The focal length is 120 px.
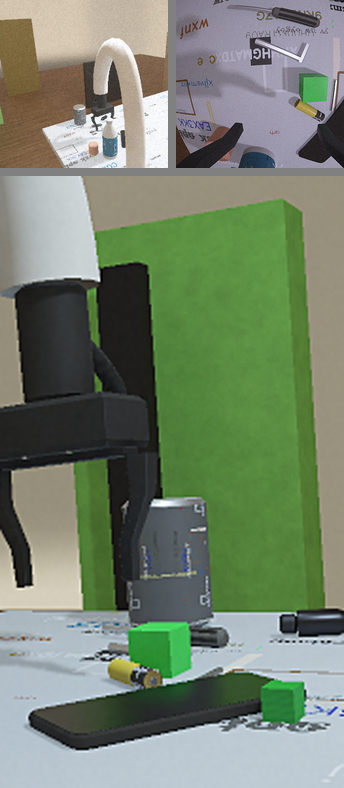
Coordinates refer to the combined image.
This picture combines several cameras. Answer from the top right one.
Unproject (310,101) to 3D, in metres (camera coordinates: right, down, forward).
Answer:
(0.060, 0.022, 0.129)

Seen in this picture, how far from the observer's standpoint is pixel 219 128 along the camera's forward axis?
0.622ft

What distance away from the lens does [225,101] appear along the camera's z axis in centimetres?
18.4

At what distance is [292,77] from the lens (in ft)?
0.514

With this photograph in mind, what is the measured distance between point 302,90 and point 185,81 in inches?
8.01

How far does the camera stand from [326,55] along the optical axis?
0.141 m

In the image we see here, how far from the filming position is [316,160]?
0.178m

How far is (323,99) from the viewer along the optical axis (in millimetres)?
126

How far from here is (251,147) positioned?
0.647 ft

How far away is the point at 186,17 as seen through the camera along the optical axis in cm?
16.3

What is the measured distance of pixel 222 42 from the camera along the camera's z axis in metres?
0.162

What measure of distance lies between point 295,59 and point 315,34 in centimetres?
4.7

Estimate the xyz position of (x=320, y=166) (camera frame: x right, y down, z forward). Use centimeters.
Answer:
(12.7, 19.4, 19.2)

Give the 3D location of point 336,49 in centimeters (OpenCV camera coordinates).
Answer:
(10.7, -5.2, 13.6)
